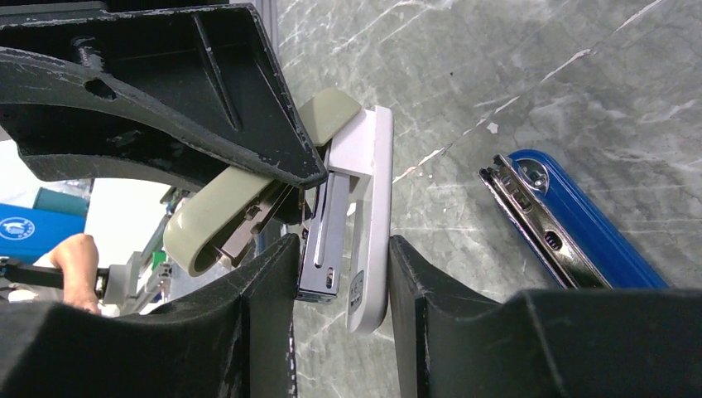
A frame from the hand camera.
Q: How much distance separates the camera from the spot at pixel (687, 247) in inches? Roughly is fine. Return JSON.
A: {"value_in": 6}
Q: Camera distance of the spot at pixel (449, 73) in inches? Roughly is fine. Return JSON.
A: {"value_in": 10}
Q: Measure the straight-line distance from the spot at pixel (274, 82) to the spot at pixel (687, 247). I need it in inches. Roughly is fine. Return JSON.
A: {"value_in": 7}
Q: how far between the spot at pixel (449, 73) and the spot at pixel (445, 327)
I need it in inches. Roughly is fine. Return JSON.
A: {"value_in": 10}
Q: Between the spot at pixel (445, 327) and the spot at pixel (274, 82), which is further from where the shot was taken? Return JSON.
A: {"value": "spot at pixel (274, 82)"}
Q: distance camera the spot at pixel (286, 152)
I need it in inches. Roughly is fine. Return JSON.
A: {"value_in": 5}
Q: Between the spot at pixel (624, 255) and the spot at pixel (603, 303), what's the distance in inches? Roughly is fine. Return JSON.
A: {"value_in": 6}
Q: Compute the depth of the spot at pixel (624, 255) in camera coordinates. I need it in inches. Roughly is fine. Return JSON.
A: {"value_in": 6}
